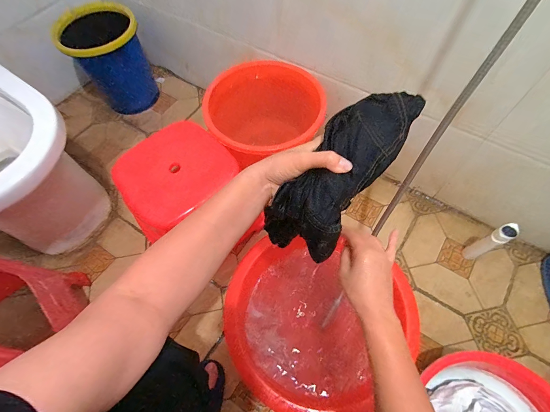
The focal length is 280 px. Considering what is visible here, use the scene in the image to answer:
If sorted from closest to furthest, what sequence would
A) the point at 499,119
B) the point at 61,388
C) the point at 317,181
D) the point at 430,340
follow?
the point at 61,388 → the point at 317,181 → the point at 499,119 → the point at 430,340

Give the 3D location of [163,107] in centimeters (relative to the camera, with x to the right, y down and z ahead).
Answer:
(-43.3, -38.3, 111.5)

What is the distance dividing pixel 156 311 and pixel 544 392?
74.1 centimetres

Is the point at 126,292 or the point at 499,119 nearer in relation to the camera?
the point at 126,292

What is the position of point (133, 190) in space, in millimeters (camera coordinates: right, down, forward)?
(-331, -35, 664)

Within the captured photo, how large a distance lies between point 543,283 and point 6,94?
147.6 centimetres

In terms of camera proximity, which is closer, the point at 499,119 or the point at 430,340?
the point at 499,119

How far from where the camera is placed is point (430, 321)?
0.733 metres

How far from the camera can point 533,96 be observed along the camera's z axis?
0.550 meters

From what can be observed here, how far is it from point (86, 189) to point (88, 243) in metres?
0.169

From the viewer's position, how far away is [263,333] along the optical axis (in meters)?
0.660

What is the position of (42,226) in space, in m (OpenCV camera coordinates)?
(-0.612, 0.056, 0.752)

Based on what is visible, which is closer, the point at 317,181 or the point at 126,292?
the point at 126,292

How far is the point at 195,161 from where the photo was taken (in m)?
0.684

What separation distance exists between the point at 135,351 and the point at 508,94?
77.6cm

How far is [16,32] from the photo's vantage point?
3.191ft

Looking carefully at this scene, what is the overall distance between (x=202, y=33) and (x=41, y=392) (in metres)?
1.150

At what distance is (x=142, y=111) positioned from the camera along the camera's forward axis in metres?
1.104

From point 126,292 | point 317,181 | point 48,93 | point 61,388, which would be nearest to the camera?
point 61,388

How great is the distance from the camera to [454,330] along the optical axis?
28.26 inches

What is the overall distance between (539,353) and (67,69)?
1892mm

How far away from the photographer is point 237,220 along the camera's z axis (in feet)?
1.192

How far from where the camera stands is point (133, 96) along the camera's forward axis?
106.4 cm
